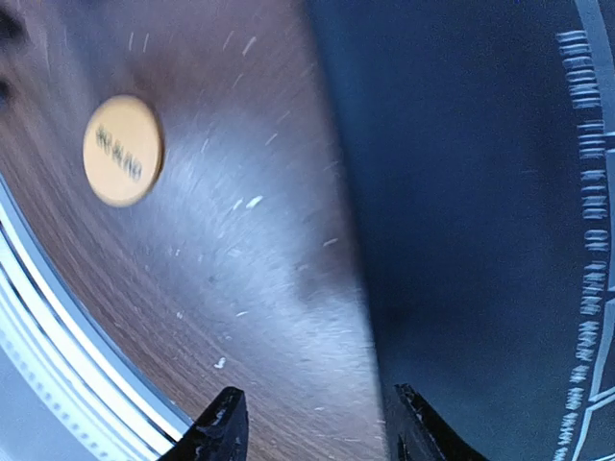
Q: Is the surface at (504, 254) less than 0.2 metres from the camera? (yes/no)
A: Yes
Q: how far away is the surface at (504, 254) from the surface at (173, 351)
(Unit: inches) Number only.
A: 6.4
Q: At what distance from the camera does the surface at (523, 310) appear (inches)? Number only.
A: 4.6
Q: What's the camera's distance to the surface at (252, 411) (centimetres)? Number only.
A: 15.5
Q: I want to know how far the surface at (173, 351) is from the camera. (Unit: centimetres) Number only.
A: 15.3
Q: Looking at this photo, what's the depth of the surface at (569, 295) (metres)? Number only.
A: 0.114
